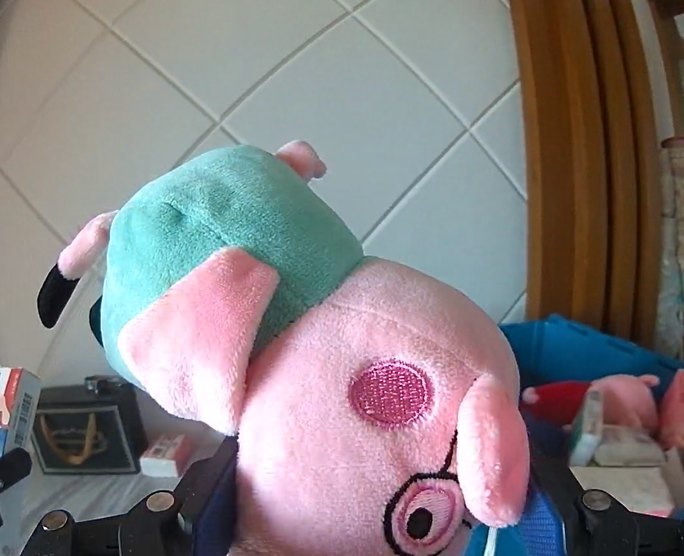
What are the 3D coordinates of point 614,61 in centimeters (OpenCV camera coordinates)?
(75.7, -65.4, 81.7)

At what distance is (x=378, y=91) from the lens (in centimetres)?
85.8

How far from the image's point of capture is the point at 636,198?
2.862 feet

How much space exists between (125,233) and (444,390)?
0.100m

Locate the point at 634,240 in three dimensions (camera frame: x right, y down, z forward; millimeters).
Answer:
(808, -126, 885)

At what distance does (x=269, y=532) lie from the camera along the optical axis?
0.077m

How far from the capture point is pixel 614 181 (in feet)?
2.829

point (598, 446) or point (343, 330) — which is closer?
point (343, 330)

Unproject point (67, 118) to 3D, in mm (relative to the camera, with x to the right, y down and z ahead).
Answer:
(-645, -385, 710)

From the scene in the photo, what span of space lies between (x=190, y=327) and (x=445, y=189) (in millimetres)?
903

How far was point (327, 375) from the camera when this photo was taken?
0.088 m

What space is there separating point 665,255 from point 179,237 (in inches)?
53.82

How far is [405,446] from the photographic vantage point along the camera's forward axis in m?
0.080

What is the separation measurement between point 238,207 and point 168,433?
0.910 m

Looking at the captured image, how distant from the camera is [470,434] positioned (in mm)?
78

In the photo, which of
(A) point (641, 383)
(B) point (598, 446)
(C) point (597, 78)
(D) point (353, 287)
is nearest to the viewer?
(D) point (353, 287)

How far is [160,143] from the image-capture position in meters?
0.772

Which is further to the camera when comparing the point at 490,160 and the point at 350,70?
the point at 490,160

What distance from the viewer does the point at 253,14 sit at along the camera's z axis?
30.48 inches

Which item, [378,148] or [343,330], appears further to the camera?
[378,148]

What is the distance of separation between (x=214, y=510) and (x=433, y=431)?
0.052 metres

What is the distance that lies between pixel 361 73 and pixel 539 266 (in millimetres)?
624

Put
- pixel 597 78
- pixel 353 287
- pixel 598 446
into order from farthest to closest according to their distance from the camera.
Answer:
pixel 597 78 > pixel 598 446 > pixel 353 287
